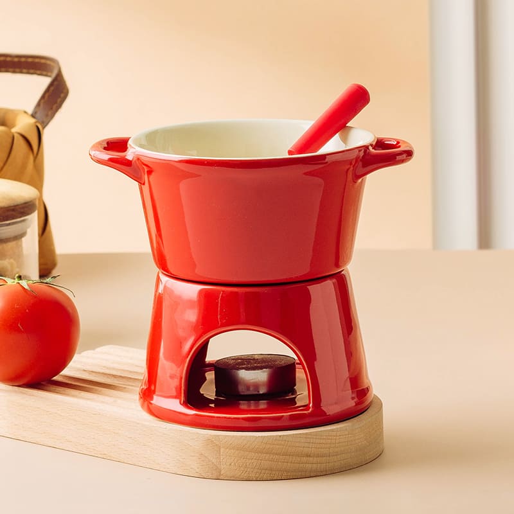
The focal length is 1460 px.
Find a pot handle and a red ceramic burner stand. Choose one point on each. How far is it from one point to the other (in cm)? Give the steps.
Pot handle: pixel (384, 155), depth ≈ 68.4 cm
Red ceramic burner stand: pixel (271, 315), depth ≈ 68.0 cm
Offset across the image ≈ 9.2 cm
Depth offset = 68.4 − 68.0 = 0.4 cm
Distance = √(offset across the image² + depth offset²) = √(9.2² + 0.4²) = 9.2 cm
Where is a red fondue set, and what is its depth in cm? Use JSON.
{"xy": [252, 268], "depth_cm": 67.6}
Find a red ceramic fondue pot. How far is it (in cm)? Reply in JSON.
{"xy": [249, 196], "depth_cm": 66.2}
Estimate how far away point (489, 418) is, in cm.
75.7
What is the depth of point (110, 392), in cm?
73.8
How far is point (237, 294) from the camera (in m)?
0.68
